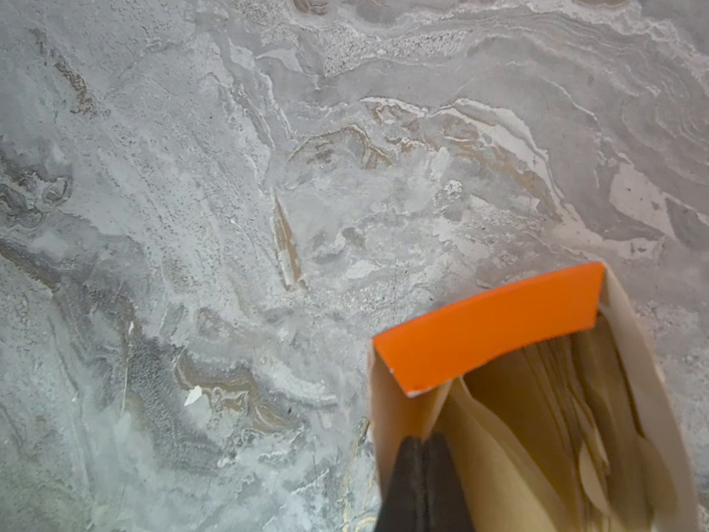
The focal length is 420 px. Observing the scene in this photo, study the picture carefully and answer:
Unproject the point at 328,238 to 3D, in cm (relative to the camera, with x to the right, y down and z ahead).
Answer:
(-1.3, -1.5, 24.0)

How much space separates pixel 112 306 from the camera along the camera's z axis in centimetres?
29.8

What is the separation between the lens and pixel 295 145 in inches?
10.13

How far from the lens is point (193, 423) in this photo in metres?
0.261

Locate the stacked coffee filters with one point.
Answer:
(539, 421)

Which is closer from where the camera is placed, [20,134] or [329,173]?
[329,173]

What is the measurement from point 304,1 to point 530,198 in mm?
192

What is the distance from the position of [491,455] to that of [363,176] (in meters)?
0.165

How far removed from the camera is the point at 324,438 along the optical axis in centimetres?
22.7

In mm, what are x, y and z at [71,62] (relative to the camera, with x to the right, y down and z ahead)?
(-216, -151, 353)

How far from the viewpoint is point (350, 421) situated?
22.3 centimetres

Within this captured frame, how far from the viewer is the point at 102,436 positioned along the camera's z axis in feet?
0.940

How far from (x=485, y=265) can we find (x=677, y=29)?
0.145 meters

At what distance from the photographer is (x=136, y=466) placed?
10.75 inches

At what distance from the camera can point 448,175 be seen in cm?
21.5

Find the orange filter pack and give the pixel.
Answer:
(489, 326)

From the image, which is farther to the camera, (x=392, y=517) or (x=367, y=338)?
(x=367, y=338)

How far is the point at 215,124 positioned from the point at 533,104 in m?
0.200

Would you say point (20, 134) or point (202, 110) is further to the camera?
point (20, 134)
